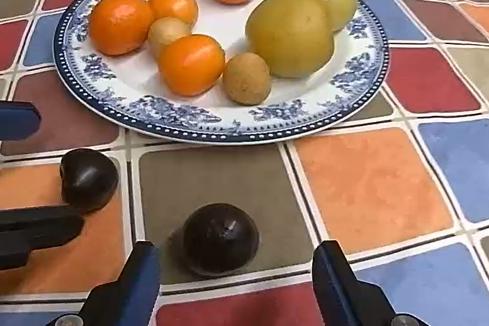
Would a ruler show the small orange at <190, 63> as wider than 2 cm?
Yes.
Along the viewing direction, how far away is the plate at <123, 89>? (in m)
0.196 m.
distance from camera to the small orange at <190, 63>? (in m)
0.190 m.
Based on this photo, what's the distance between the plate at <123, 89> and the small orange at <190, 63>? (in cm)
3.8 cm.
